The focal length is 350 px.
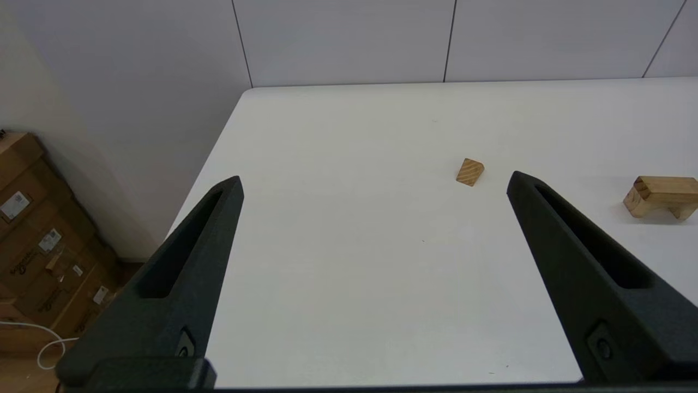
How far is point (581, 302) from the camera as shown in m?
0.084

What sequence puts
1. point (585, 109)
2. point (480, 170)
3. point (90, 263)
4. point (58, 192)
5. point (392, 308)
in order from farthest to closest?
point (90, 263)
point (58, 192)
point (585, 109)
point (480, 170)
point (392, 308)

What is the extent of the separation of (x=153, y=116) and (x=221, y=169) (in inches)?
15.32

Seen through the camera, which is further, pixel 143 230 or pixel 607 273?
pixel 143 230

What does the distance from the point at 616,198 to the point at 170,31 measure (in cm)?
78.4

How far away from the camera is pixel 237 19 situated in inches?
25.17

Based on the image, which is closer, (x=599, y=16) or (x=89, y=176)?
(x=599, y=16)

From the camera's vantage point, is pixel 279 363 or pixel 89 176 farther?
pixel 89 176

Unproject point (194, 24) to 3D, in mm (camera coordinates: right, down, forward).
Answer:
(-296, -327, 645)

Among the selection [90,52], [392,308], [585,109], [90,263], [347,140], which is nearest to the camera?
[392,308]

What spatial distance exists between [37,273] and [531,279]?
1.194 metres

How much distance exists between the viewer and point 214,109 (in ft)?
2.530

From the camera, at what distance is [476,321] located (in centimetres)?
33.8

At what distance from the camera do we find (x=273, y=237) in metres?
0.421

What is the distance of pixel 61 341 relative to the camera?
1014 millimetres

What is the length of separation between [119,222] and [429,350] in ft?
3.868

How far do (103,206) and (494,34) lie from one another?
118.6 centimetres

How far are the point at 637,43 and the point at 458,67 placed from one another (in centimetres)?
33.8

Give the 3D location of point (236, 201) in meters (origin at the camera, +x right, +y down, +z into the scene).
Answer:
(-0.038, 0.000, 0.113)

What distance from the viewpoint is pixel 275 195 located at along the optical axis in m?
0.476

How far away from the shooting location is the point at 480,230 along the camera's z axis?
16.70 inches

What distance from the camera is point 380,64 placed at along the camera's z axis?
27.42 inches

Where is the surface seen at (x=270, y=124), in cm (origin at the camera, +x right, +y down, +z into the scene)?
(-14.5, -13.4, 61.3)
